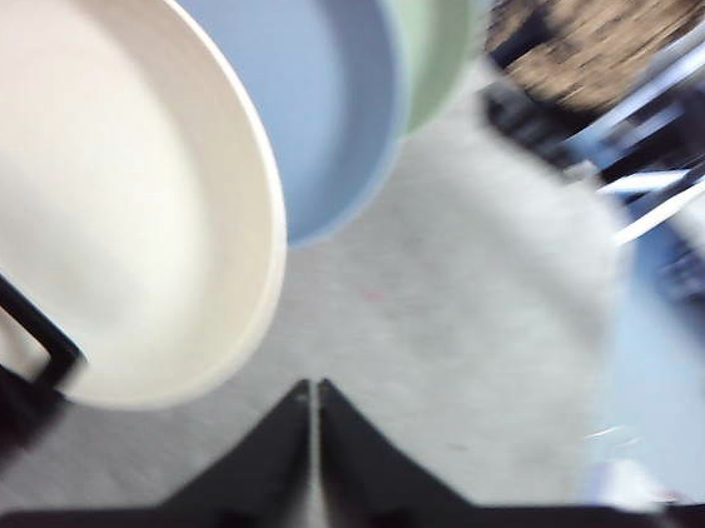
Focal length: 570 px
**Depth to the blue plate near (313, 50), please. (Unit: mm) Answer in a sentence.**
The blue plate sits about 322 millimetres away.

